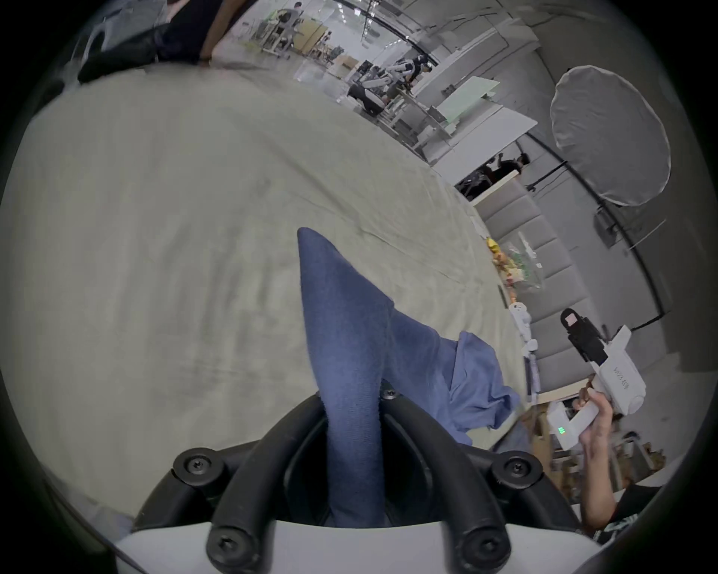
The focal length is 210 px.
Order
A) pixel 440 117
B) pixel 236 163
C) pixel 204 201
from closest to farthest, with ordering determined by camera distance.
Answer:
pixel 204 201 → pixel 236 163 → pixel 440 117

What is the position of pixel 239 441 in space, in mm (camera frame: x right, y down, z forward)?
(-95, 123, 124)

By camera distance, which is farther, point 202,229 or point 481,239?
point 481,239

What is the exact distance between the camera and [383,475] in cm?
6.7

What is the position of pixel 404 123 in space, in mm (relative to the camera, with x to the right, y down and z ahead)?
(1075, -3860, 4012)

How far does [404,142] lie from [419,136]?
0.820 metres

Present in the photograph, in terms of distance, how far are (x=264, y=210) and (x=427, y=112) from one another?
3876 millimetres

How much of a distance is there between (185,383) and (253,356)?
2.57 inches

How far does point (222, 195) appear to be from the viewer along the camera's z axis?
203 millimetres

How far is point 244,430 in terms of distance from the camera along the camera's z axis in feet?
0.429

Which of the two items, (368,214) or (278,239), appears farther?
(368,214)

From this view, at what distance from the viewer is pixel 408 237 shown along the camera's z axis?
16.49 inches

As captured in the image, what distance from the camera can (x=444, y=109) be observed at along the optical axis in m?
2.845

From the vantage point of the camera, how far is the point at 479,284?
585 millimetres

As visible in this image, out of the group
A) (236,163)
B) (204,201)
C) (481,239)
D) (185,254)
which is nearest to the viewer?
(185,254)

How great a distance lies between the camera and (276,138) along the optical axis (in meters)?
0.312

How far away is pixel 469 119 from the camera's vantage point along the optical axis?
2.557m

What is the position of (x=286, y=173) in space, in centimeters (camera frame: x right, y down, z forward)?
(-11.1, -17.4, 28.5)

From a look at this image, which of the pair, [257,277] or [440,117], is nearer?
[257,277]

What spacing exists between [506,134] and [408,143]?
6.376ft

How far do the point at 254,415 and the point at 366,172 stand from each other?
0.499 m

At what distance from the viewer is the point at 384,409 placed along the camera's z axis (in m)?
0.078

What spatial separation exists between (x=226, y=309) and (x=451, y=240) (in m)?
0.596
